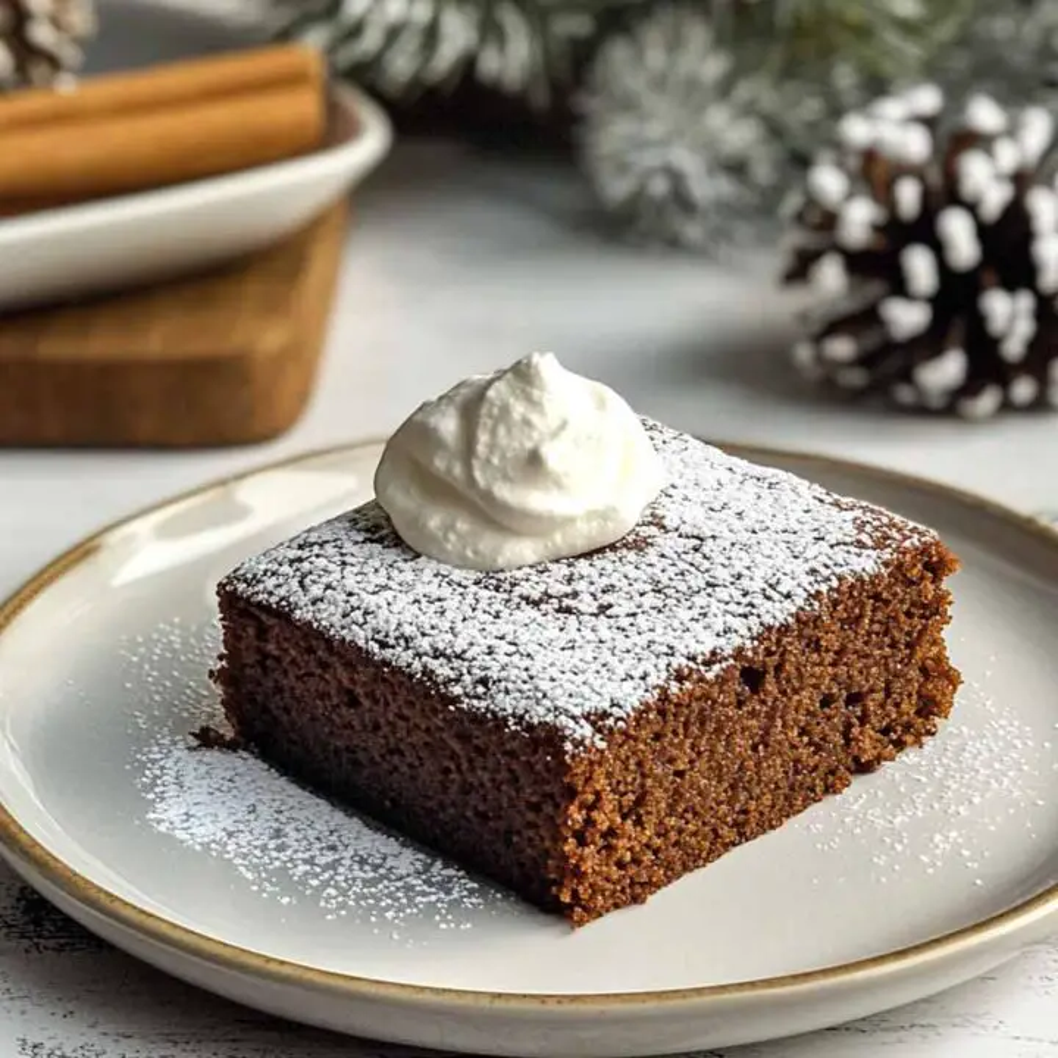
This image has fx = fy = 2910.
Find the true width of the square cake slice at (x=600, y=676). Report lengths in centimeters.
6.1 cm
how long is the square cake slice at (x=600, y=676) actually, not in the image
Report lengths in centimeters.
9.1 cm
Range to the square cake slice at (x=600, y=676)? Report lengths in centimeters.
35.5 cm
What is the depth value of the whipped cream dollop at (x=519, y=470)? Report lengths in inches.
15.0 in
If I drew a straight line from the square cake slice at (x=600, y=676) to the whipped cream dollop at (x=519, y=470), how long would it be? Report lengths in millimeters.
38 mm
